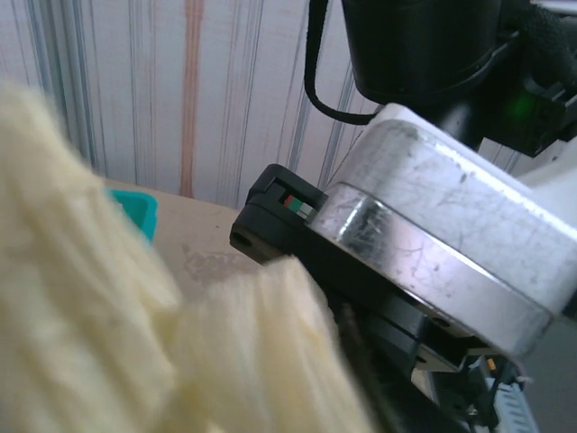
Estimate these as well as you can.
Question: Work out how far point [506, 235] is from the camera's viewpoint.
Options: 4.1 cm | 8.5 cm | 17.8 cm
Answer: 8.5 cm

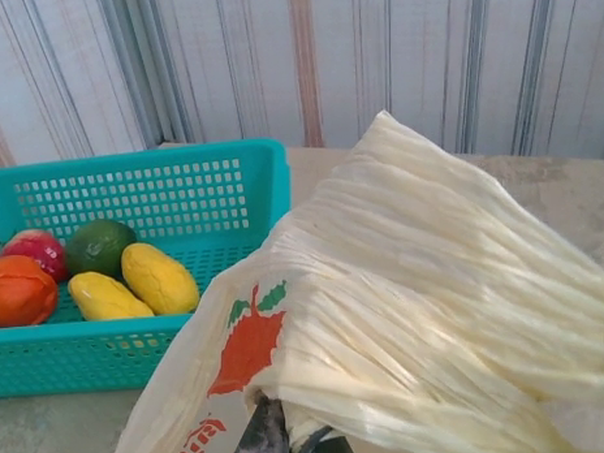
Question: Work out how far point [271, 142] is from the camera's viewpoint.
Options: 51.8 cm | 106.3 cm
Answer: 51.8 cm

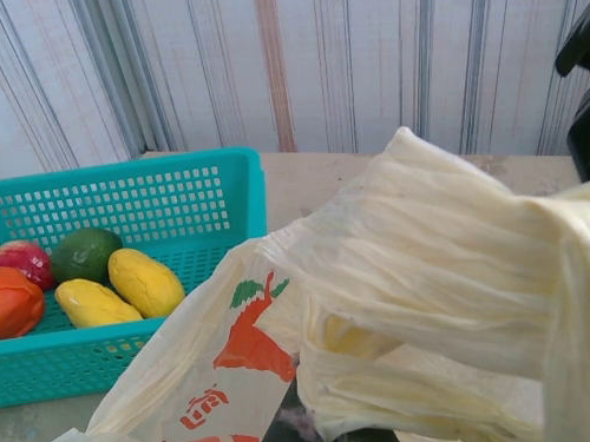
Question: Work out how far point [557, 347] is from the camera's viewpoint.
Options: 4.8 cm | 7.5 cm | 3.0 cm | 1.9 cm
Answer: 7.5 cm

